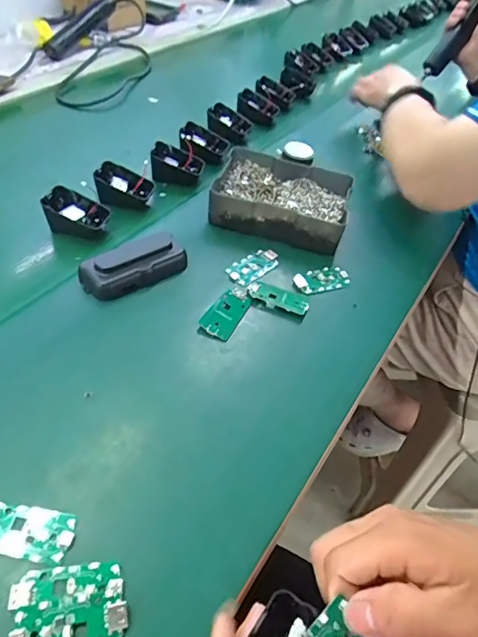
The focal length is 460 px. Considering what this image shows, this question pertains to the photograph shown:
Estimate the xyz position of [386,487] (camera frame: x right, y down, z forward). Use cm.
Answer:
(32.7, 37.6, 102.4)

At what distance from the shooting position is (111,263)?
0.46 m

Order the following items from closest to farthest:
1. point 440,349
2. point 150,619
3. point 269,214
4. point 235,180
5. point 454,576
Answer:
point 454,576 < point 150,619 < point 269,214 < point 235,180 < point 440,349

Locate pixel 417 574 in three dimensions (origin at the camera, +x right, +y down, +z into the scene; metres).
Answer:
(0.090, 0.129, 0.233)

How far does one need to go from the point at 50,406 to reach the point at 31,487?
0.217 ft

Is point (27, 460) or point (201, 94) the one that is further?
point (201, 94)

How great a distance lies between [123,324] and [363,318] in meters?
0.24

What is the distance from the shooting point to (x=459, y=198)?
0.60m

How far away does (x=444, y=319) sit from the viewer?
2.265ft

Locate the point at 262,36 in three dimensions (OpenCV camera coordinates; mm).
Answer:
(65, -773, 1265)

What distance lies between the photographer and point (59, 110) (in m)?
0.80

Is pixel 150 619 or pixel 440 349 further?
pixel 440 349

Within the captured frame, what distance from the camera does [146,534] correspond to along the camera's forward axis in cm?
32.3

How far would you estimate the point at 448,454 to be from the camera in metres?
0.79

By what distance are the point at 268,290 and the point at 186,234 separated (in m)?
0.13

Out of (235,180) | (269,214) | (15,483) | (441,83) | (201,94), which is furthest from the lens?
(201,94)

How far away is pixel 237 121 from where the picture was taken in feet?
2.40

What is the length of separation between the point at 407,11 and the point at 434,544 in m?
1.57

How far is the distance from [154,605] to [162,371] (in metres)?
0.18

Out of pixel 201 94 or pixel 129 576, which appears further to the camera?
pixel 201 94

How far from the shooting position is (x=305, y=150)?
65.1 cm

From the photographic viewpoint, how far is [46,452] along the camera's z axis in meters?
0.34

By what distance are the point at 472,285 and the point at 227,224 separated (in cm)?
37.3
